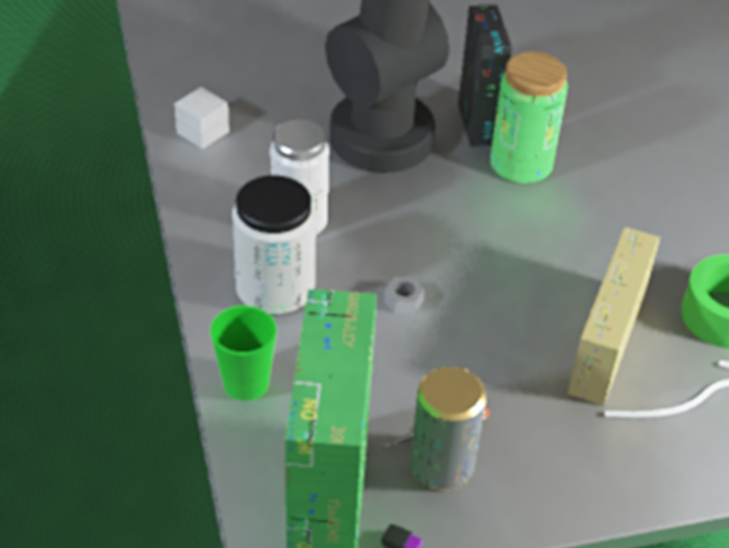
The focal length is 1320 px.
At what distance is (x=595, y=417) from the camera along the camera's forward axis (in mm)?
1400

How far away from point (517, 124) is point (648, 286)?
250 millimetres

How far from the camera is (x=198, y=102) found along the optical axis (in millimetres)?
1670

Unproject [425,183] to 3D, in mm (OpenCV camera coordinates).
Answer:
(76, -113, 1650)

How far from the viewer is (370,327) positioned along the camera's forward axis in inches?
46.58

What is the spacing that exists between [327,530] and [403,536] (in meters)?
0.114

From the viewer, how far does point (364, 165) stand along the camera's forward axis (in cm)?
165.1

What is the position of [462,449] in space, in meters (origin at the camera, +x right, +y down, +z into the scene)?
(0.095, 0.171, 1.279)

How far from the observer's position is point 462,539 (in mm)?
1288

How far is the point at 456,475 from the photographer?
130.9 cm

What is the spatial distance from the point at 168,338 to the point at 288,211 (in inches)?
45.24

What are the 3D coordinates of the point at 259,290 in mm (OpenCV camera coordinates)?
(-116, 18, 1456)

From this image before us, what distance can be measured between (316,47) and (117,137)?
116.1 centimetres

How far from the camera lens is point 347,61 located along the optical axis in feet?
5.180

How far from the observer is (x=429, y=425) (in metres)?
1.260

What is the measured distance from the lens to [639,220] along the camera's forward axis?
5.309 feet
